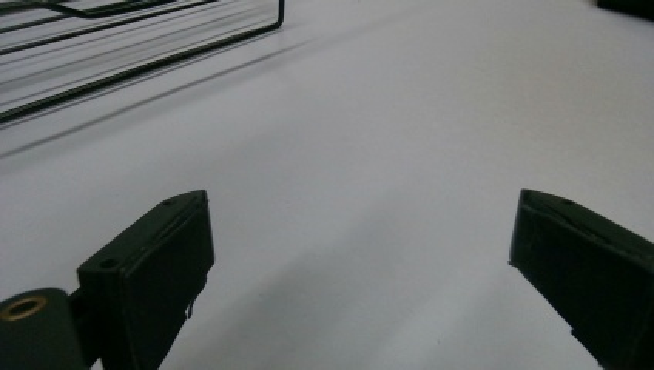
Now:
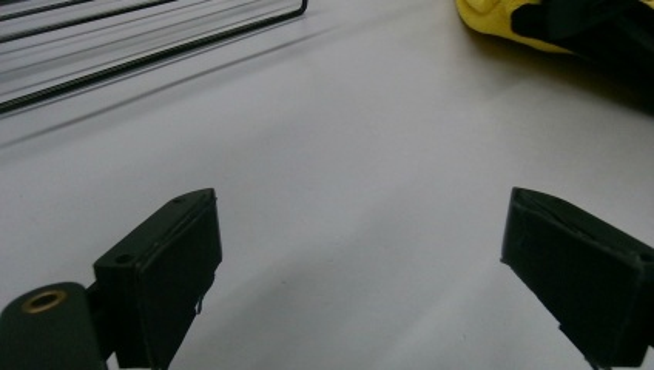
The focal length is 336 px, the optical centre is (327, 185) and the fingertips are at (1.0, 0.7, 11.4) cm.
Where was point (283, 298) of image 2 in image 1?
[278, 304]
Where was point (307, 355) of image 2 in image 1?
[304, 361]
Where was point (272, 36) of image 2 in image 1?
[249, 49]
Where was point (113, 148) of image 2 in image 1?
[99, 161]
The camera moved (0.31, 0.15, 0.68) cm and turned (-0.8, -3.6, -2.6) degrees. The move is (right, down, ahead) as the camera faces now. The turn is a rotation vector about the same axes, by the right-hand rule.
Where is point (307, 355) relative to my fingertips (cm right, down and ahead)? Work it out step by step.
Same point in image 1: (304, 361)
Lens distortion: small
With the camera's turn undone = (304, 361) rotated by (0.8, 3.6, 2.6) degrees = (317, 354)
Parallax in x = 317 - 307 = 10 px
Pixels from centre = 317 - 327 = -10 px
Depth = (focal length × move right - pixels from centre × move ahead) / parallax = (336 × 0.31 - (-10) × 0.68) / 10 = (104.16 - (-6.8)) / 10 = 110.96 / 10 = 11.1 cm
Right of the camera = (x - centre x) × depth / focal length = (307 - 327) × 11.1 / 336 = -0.7 cm
Down from the camera = (y - centre y) × depth / focal length = (355 - 185) × 11.1 / 336 = 5.6 cm
From the fingertips = (right, down, depth) - fingertips = (-0.7, 5.6, 11.1) - (1.0, 0.7, 11.4) = (-1.7, 4.9, -0.3) cm
Between the fingers? no
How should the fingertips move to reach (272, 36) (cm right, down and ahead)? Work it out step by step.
Same point in image 1: (249, 49)
Lens distortion: small
With the camera's turn undone = (249, 49) rotated by (0.8, 3.6, 2.6) degrees = (277, 42)
Parallax in y = 42 - 36 = 6 px, too small to triangulate
Depth ≈ 22.9 cm
Right of the camera = (x - centre x) × depth / focal length = (272 - 327) × 22.9 / 336 = -3.7 cm
Down from the camera = (y - centre y) × depth / focal length = (36 - 185) × 22.9 / 336 = -10.2 cm
From the fingertips = (right, down, depth) - fingertips = (-3.7, -10.2, 22.9) - (1.0, 0.7, 11.4) = (-4.7, -10.9, 11.5) cm
Between the fingers? no
